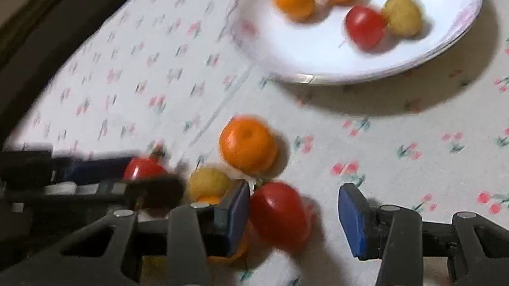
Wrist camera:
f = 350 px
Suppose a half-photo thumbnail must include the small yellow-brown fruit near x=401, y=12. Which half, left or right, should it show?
Right
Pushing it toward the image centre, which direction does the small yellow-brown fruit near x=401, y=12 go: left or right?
Left
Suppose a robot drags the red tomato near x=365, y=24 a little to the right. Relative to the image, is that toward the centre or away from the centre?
Away from the centre
